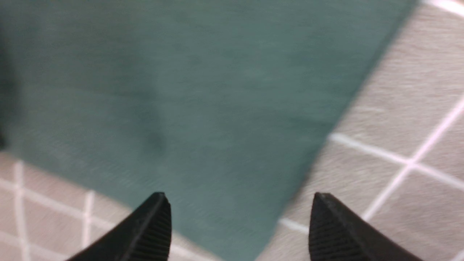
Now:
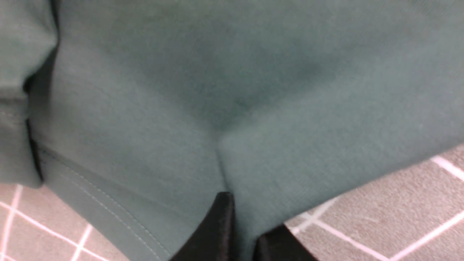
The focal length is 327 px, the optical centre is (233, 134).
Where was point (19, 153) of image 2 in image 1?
out of view
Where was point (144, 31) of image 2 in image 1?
out of view
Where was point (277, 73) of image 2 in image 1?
out of view
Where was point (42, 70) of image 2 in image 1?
out of view
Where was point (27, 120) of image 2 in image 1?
out of view
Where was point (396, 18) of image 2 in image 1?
out of view
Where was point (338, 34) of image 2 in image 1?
out of view
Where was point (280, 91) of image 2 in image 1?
out of view
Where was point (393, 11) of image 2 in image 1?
out of view
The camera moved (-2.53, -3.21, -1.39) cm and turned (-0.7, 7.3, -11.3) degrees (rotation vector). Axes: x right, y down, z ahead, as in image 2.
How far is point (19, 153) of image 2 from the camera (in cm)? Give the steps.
Match in image 1: out of view, so can't triangulate
Depth ≈ 14.0 cm
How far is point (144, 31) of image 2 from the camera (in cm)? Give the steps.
Match in image 1: out of view, so can't triangulate
Depth ≈ 10.4 cm
